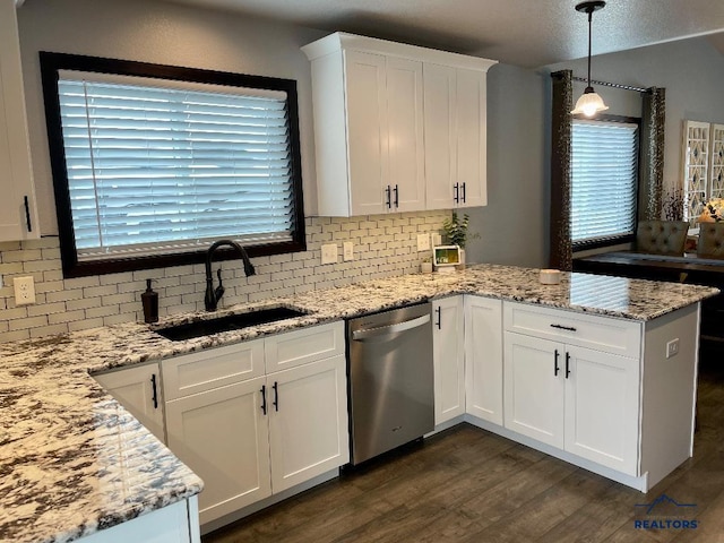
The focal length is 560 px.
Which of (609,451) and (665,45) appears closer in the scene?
(609,451)

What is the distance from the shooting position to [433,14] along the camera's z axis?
3088 mm

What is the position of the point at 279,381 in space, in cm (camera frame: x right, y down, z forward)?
(-39, 52, 262)

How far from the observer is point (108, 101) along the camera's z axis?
2.64 meters

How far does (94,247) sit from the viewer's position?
8.72 feet

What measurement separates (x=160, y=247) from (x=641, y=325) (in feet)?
7.76

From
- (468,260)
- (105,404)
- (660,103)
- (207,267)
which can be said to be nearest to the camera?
(105,404)

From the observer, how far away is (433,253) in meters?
3.93

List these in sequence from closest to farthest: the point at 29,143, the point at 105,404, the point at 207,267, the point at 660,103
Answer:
the point at 105,404
the point at 29,143
the point at 207,267
the point at 660,103

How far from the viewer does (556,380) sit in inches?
117

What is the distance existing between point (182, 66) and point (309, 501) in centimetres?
228

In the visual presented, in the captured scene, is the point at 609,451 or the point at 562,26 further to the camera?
the point at 562,26

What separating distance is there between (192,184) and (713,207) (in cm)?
558

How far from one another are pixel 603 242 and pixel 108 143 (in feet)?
15.3

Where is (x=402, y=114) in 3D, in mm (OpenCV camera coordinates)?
(242, -943, 3355)

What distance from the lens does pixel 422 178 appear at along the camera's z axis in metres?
3.52

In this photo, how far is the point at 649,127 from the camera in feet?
19.2

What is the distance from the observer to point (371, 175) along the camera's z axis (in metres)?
3.25

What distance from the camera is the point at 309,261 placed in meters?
3.40

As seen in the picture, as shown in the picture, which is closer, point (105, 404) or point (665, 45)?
point (105, 404)

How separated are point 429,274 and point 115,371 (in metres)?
2.28

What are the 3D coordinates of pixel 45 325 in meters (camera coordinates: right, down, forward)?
(-1.44, 0.24, 2.54)

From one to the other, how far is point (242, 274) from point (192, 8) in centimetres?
140
